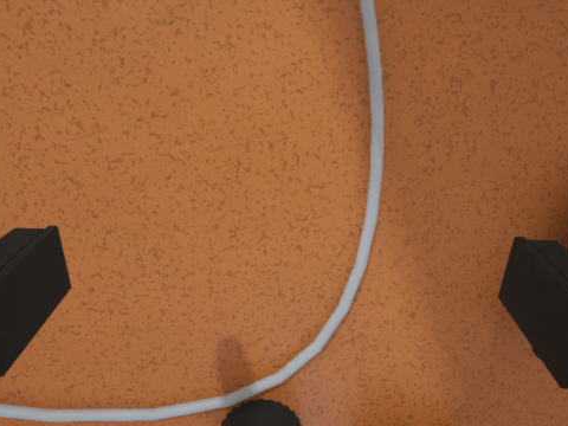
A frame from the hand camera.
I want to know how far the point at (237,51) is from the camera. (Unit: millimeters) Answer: 158
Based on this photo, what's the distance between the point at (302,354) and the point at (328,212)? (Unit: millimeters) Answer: 61
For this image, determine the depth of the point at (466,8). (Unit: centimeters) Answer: 16.1
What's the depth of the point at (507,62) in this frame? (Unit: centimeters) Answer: 16.7
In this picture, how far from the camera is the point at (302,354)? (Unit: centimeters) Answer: 18.5
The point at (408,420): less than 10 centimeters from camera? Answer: No
